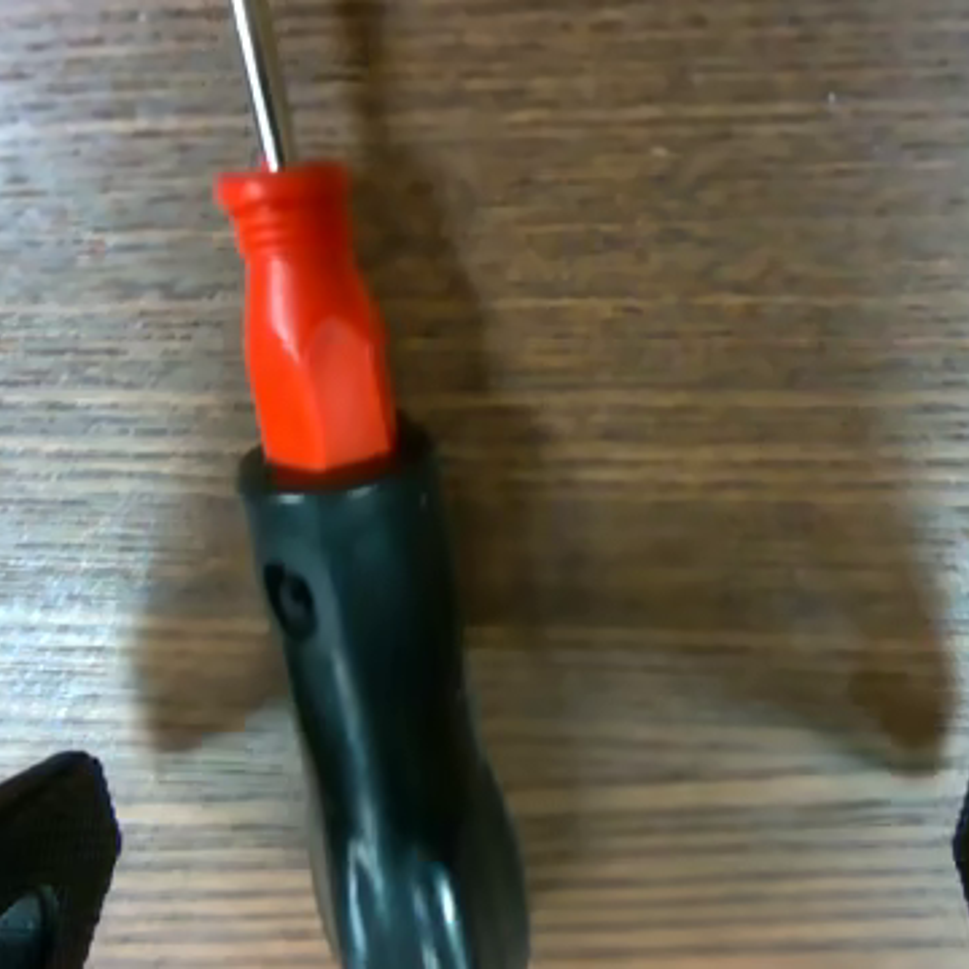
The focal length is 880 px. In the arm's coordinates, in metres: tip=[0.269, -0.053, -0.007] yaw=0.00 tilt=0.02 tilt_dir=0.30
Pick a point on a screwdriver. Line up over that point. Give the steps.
Screwdriver: pixel (418, 857)
Spot straight below the gripper: (536, 756)
Error right in the image ≈ -0.012 m
Error up in the image ≈ 0.003 m
Image right, in the arm's axes = (cos(yaw), sin(yaw)) = (cos(0.00), sin(0.00)) = (1.000, 0.000)
Image up, in the arm's axes = (-sin(yaw), cos(yaw)) = (0.000, 1.000)
Move = error right × image right + error up × image up = -0.012 × (1.000, 0.000) + 0.003 × (0.000, 1.000) = (-0.012, 0.003) m
Goal = tip + move = (0.269, -0.053) + (-0.012, 0.003) = (0.257, -0.050) m
Length of the move = √((-0.012)² + 0.003²) = 0.012 m
Lined up before the move (within 0.02 m)? 0.012 < 0.02, so yes
